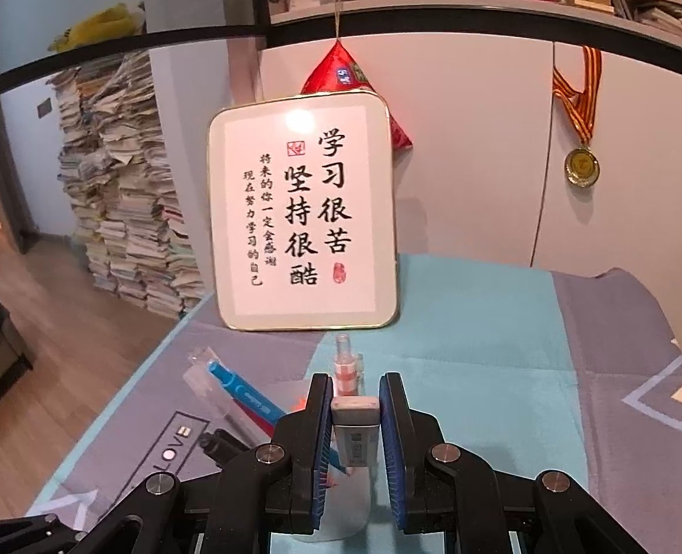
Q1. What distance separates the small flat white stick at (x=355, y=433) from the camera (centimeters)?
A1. 11.8 cm

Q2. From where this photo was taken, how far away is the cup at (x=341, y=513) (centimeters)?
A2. 18.3 cm

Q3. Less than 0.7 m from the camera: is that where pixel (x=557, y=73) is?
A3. yep

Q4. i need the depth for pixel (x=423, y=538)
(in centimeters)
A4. 18.9 cm

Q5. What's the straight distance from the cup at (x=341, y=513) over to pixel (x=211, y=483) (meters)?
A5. 0.150 m

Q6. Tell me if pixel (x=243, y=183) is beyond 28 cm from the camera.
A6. yep

